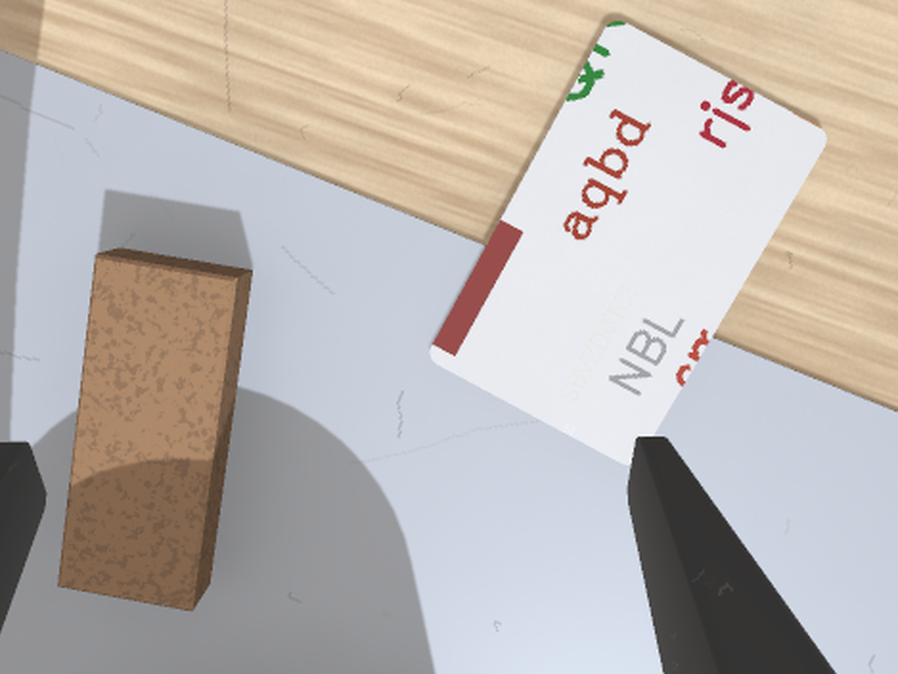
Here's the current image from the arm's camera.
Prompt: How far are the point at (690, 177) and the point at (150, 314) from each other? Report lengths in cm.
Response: 12 centimetres

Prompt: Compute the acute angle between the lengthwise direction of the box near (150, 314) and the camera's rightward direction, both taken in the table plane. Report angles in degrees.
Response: 81°

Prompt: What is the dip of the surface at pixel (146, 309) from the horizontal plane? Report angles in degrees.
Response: 0°

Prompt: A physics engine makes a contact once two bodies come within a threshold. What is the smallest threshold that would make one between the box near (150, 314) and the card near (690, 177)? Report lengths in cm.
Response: 4 centimetres

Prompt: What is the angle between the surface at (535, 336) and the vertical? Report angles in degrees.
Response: 90°

